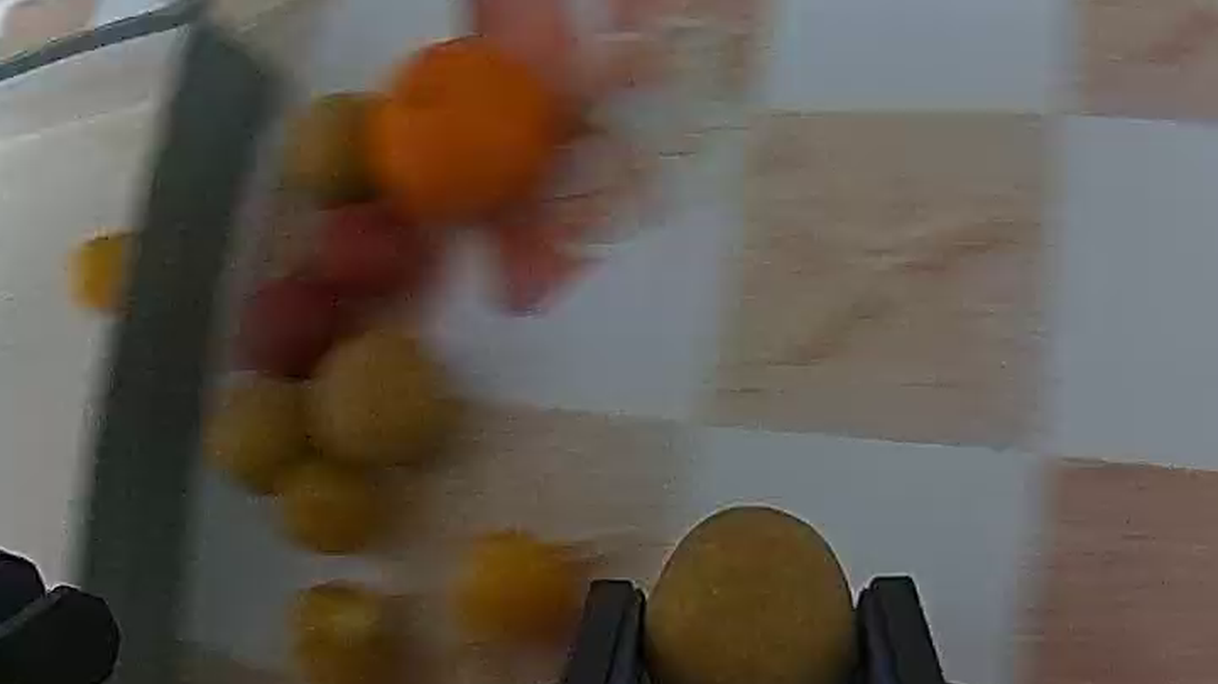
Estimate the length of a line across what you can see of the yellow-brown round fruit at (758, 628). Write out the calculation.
Real size ≈ 2.1 cm
Edge pixels: (646, 628), (852, 628)
Apparent size = 852 − 646 = 206 px
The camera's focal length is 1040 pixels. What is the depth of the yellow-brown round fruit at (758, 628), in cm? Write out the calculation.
Depth = focal length × real size ÷ apparent size = 1040 × 2.1 ÷ 206 = 10.6 cm
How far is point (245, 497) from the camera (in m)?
0.221
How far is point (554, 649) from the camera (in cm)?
19.0
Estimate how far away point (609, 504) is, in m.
0.196
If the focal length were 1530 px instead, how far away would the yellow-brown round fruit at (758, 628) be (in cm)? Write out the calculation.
Depth = focal length × real size ÷ apparent size = 1530 × 2.1 ÷ 206 = 15.6 cm
